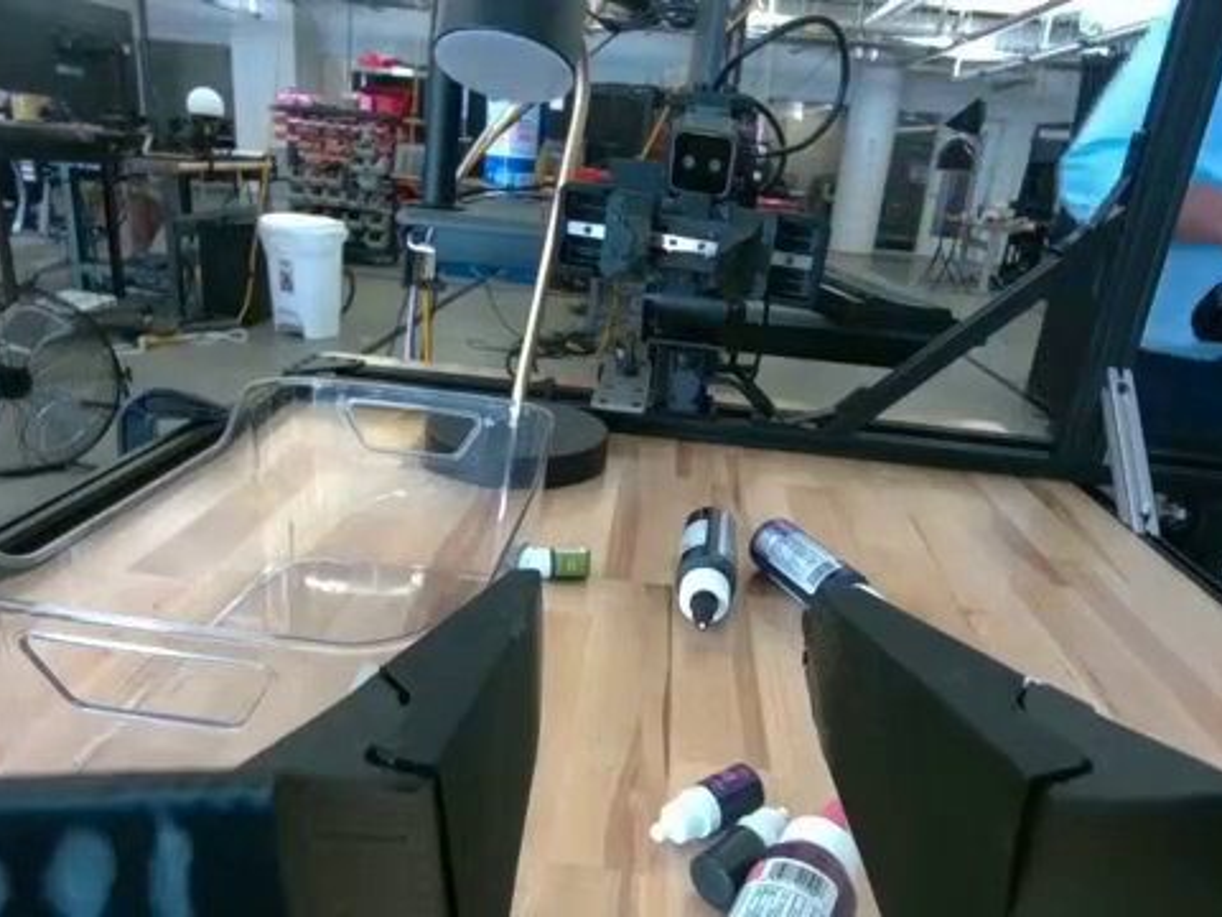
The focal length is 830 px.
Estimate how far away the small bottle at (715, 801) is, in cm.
32.5
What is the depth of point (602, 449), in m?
0.678
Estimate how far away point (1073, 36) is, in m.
3.449
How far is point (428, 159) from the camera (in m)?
1.196
